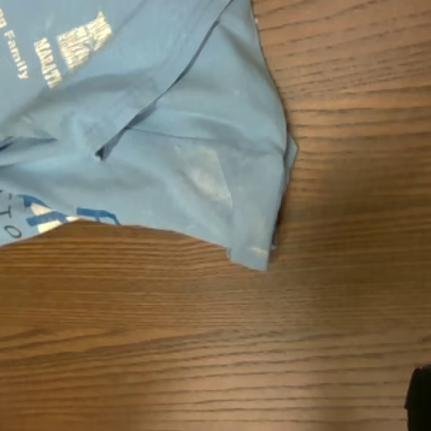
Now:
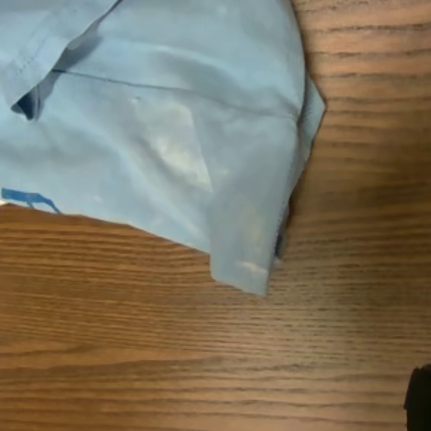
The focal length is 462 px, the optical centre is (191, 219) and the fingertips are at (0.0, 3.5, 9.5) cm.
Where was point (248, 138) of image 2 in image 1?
[254, 168]
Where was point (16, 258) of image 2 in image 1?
[67, 264]
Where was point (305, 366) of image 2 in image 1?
[279, 332]
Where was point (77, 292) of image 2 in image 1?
[114, 288]
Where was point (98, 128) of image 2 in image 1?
[150, 165]
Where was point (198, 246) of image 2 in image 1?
[219, 241]
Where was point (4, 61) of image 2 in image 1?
[91, 123]
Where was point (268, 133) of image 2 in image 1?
[266, 165]
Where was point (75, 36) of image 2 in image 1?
[143, 107]
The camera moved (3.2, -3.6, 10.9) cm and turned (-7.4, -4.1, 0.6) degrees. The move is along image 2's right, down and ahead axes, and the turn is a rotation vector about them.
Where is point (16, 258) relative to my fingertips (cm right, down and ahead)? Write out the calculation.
In image 1: (67, 264)
Lens distortion: small
Without the rotation = (67, 264) rotated by (7.4, 4.1, -0.6) degrees = (102, 205)
Shift in x = 102 - 16 = 86 px
Pixels from centre = 102 - 191 = -89 px
Depth = (focal length * move right - pixels from centre * move ahead) / shift = (462 * 3.2 - (-89) * 10.9) / 86 = (1478.4 - (-970.1)) / 86 = 2448.5 / 86 = 28.5 cm
Right of the camera = (x - centre x) * depth / focal length = (16 - 191) * 28.5 / 462 = -10.8 cm
Down from the camera = (y - centre y) * depth / focal length = (258 - 219) * 28.5 / 462 = 2.4 cm
Offset = (right, down, depth) - fingertips = (-10.8, 2.4, 28.5) - (0.0, 3.5, 9.5) = (-10.8, -1.1, 19.0) cm
Would the fingertips close on that exact spot? no
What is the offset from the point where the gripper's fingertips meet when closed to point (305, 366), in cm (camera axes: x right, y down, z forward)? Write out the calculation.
In image 1: (279, 332)
Lens distortion: small
Without the rotation = (279, 332) rotated by (7.4, 4.1, -0.6) degrees = (312, 271)
Shift in y = 271 - 366 = -95 px
Pixels from centre = 271 - 219 = 52 px
Depth = (focal length * move down - pixels from centre * move ahead) / shift = (462 * (-3.6) - 52 * 10.9) / (-95) = (-1663.2 - 566.8) / (-95) = -2230 / (-95) = 23.5 cm
Right of the camera = (x - centre x) * depth / focal length = (305 - 191) * 23.5 / 462 = 5.8 cm
Down from the camera = (y - centre y) * depth / focal length = (366 - 219) * 23.5 / 462 = 7.5 cm
Offset = (right, down, depth) - fingertips = (5.8, 7.5, 23.5) - (0.0, 3.5, 9.5) = (5.8, 4.0, 14.0) cm
Would the fingertips close on that exact spot? no
